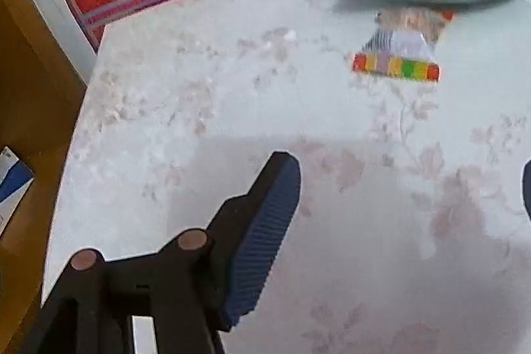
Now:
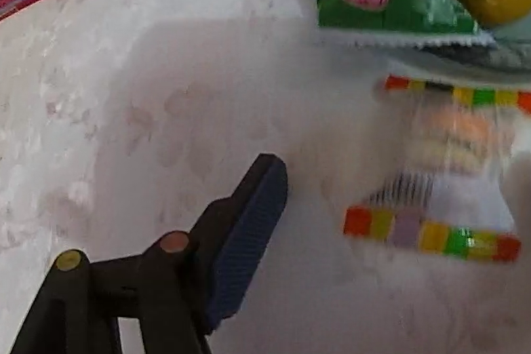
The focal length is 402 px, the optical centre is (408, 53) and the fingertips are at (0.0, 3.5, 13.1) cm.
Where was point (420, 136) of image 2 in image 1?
[387, 20]
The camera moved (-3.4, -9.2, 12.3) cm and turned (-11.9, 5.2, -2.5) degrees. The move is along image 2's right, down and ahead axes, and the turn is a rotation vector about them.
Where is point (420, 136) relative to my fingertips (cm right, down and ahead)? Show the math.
Same point in image 1: (387, 20)
Lens distortion: small
With the camera's turn undone = (387, 20) rotated by (11.9, -5.2, 2.5) degrees = (352, -69)
Disparity in y = -69 - 136 = -205 px
Pixels from centre = -69 - 53 = -122 px
Depth = (focal length × move down - pixels from centre × move ahead) / disparity = (402 × (-9.2) - (-122) × 12.3) / (-205) = (-3698.4 - (-1500.6)) / (-205) = -2197.8 / (-205) = 10.7 cm
Right of the camera = (x - centre x) × depth / focal length = (420 - 408) × 10.7 / 402 = 0.3 cm
Down from the camera = (y - centre y) × depth / focal length = (136 - 53) × 10.7 / 402 = 2.2 cm
From the fingertips = (right, down, depth) - fingertips = (0.3, 2.2, 10.7) - (0.0, 3.5, 13.1) = (0.3, -1.3, -2.4) cm
Between the fingers? no
